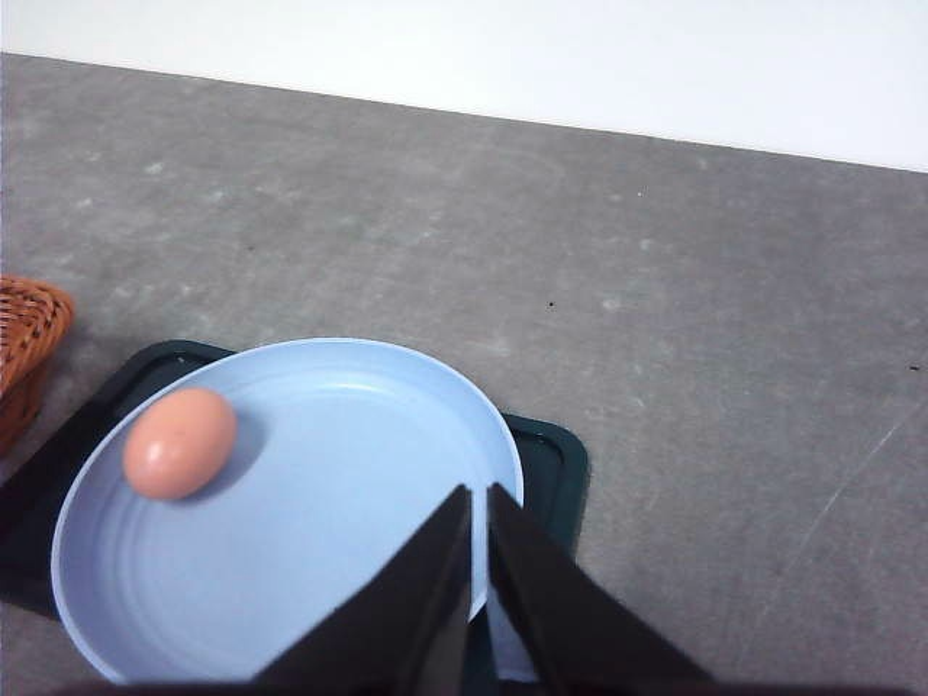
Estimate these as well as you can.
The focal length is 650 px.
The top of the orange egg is 4.5 cm above the table.
